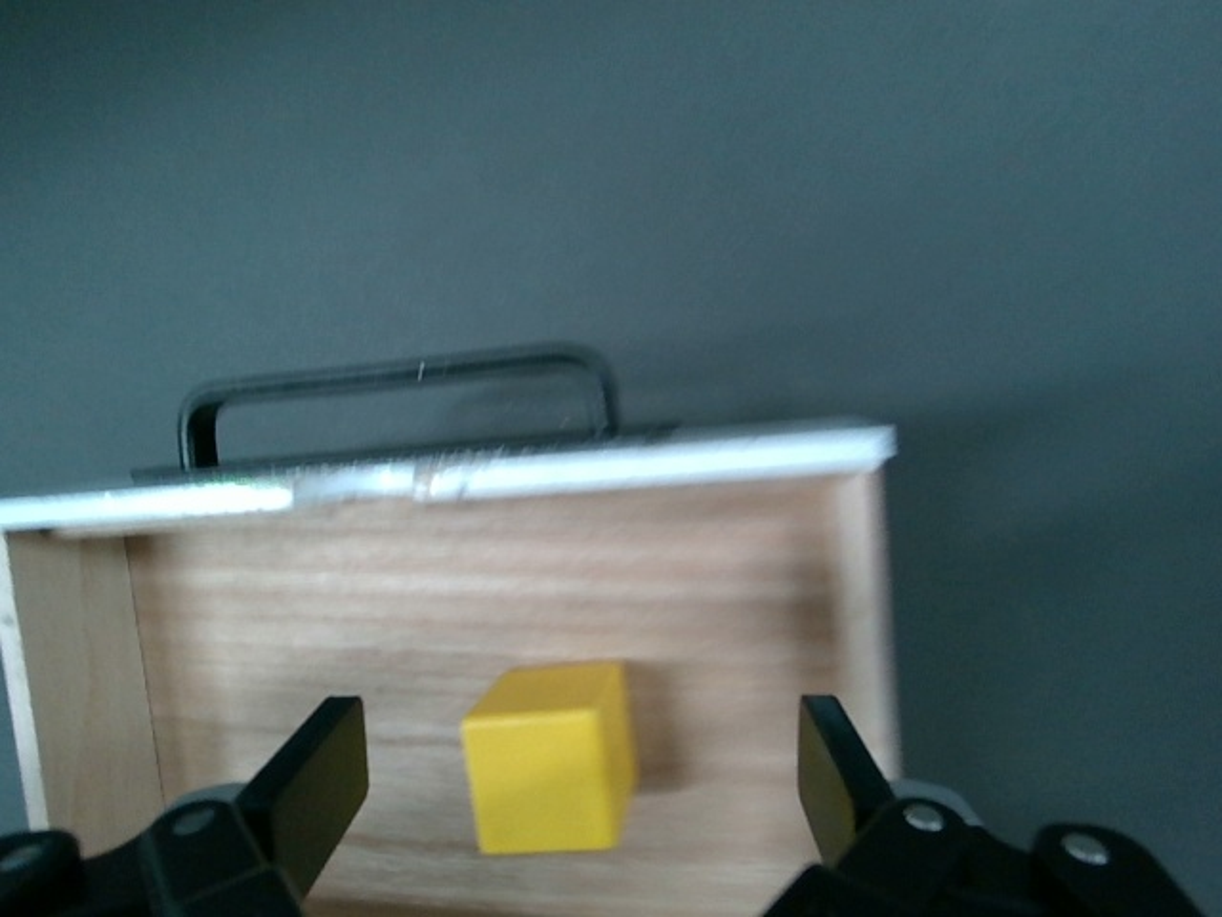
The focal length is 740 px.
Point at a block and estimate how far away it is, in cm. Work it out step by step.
Location: (548, 749)
Opposite edges: (542, 668), (557, 851)
Size in the image = √((557 − 542)² + (851 − 668)²) = 184 px
Actual size ≈ 6.3 cm
Distance = focal length × actual size / size in the image = 740 × 6.3 / 184 = 25.3 cm
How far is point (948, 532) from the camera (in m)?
0.374
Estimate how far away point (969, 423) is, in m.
0.364
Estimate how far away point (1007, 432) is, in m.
0.362
